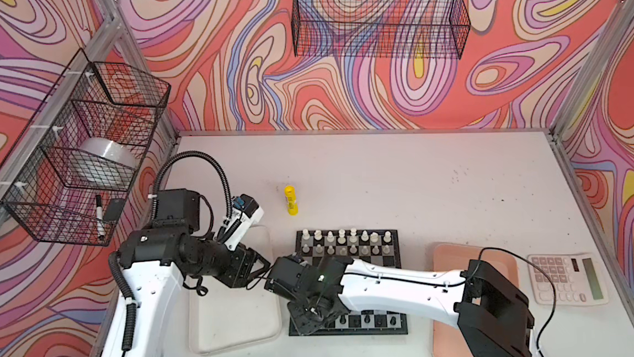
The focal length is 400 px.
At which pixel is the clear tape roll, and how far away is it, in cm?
(118, 152), 74.6 cm
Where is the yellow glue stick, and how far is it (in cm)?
(289, 190), 98.5 cm
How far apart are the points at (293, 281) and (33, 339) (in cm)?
49.5
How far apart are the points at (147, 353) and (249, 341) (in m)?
0.418
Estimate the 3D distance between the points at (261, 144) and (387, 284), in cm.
80.1
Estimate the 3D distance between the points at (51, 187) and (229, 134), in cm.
58.8
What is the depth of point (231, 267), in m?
0.669
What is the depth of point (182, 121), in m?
1.237
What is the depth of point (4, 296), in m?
0.665
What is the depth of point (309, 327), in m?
0.741
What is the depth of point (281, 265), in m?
0.667
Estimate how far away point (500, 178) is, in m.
1.135
